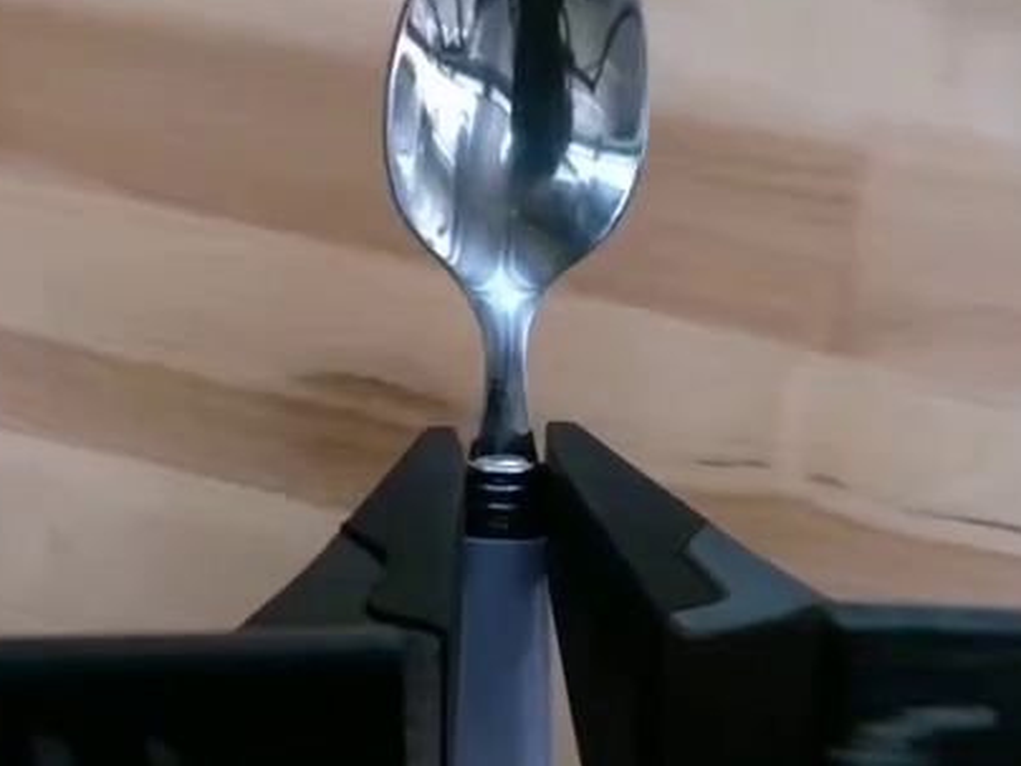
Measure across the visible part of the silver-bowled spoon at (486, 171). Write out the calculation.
True size ~ 3.3 cm
Endpoints: (387, 171), (638, 171)
Size in pixels = 638 - 387 = 251 px
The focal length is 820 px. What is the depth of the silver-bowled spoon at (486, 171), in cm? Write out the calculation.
Distance from the camera = focal length * true size / size in pixels = 820 * 3.3 / 251 = 10.8 cm
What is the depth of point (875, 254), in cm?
14.9
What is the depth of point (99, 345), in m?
0.15
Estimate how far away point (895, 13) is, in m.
0.15
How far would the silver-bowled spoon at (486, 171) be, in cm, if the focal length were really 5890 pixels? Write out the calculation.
Distance from the camera = focal length * true size / size in pixels = 5890 * 3.3 / 251 = 77.4 cm
